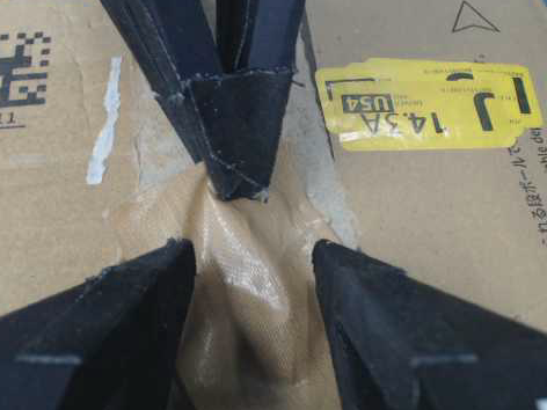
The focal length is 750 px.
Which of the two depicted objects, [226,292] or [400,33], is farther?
[400,33]

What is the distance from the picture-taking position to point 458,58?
0.722 ft

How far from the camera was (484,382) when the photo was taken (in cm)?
7.9

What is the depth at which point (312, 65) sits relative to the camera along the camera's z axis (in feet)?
0.693

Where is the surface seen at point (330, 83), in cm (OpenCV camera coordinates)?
(1.5, -3.3, 20.5)

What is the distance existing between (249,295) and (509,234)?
67 mm

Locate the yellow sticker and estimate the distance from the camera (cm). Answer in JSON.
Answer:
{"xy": [425, 103], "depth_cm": 20.6}

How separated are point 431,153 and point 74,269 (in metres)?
0.095

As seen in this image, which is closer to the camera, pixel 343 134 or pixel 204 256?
pixel 204 256

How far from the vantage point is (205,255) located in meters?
0.172

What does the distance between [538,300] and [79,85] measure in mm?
134

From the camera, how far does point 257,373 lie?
167mm

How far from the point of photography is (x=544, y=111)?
0.213m

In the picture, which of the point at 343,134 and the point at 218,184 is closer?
the point at 218,184

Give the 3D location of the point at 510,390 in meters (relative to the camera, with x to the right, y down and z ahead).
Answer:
(0.025, 0.019, 0.078)

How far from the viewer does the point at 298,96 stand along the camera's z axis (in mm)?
204

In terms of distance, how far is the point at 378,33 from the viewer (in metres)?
0.218

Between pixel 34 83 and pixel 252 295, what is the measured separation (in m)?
0.094
